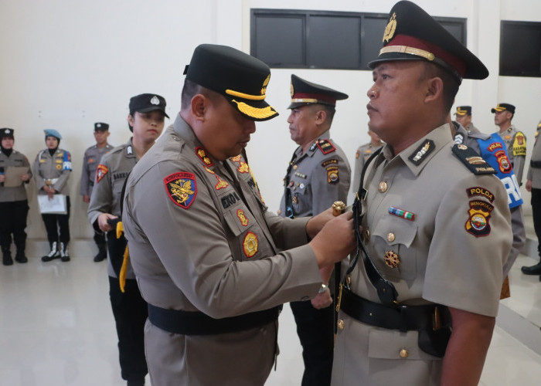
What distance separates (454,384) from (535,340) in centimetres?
257

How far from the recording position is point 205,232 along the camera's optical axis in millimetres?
1098

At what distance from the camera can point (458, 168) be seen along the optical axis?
107cm

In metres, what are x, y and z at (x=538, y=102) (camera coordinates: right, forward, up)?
(4.10, 6.79, 1.39)

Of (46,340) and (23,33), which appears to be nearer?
(46,340)

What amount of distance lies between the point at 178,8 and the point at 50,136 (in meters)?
2.52

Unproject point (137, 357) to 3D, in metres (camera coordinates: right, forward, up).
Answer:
(-0.73, 2.41, -0.89)

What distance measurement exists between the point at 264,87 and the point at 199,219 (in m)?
0.45

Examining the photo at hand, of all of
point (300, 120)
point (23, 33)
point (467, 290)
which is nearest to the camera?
point (467, 290)

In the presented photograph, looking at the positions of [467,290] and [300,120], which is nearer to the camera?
[467,290]

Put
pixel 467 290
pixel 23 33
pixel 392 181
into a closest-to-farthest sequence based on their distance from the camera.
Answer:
1. pixel 467 290
2. pixel 392 181
3. pixel 23 33

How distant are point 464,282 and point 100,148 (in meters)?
5.95

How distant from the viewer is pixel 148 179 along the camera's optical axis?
1138 millimetres

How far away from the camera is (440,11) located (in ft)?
21.9

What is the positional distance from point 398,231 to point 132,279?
163 centimetres

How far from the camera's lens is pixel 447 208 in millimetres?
1019

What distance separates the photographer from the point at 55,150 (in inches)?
238

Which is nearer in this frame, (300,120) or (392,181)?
(392,181)

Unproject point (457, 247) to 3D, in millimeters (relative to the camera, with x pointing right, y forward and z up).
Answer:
(421, 1001, -123)

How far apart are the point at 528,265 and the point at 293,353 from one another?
2917 millimetres

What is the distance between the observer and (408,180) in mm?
1169

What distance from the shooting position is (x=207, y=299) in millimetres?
1082

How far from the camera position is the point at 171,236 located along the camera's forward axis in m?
1.08
